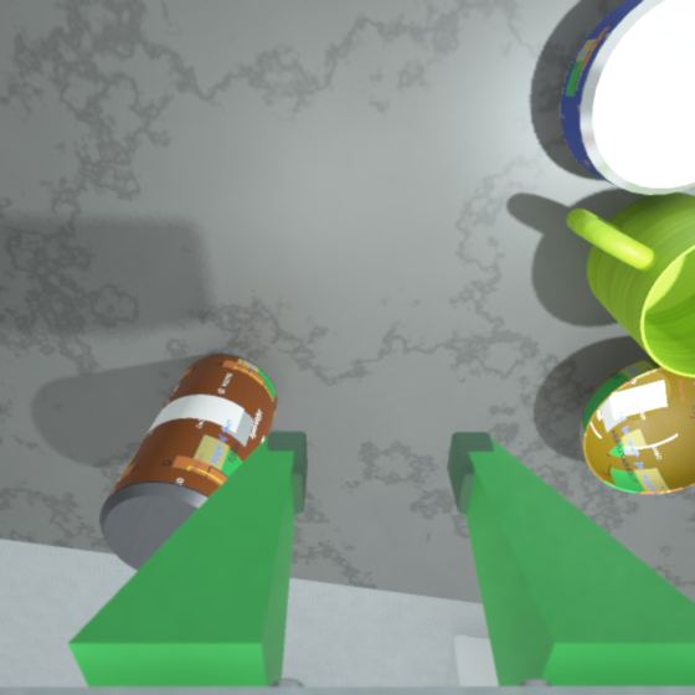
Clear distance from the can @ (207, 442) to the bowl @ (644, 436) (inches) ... 7.4
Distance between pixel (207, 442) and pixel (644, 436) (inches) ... 11.1
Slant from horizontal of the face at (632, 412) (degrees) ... 0
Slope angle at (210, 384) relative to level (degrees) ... 90
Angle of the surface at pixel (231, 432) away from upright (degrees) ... 0
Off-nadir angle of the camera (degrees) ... 29
